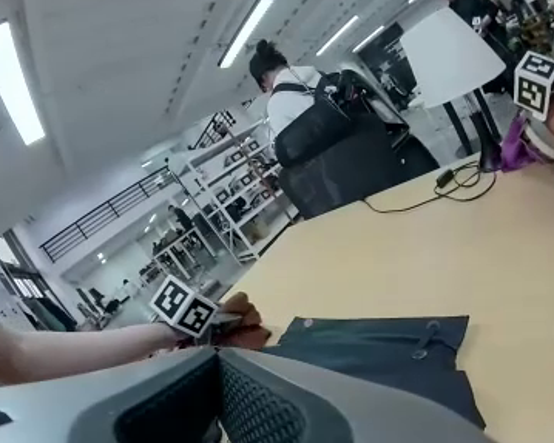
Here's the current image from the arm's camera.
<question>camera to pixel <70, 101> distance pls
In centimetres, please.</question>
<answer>approximately 162.9 centimetres</answer>
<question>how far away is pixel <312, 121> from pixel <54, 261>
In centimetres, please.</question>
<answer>approximately 435.9 centimetres</answer>
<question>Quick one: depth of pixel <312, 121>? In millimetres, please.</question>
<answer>approximately 933 millimetres</answer>
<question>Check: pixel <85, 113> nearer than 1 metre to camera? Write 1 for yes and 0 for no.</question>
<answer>0</answer>
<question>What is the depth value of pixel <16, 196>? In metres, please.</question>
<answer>approximately 1.822 metres</answer>
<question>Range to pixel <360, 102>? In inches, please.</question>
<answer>approximately 36.4 inches</answer>
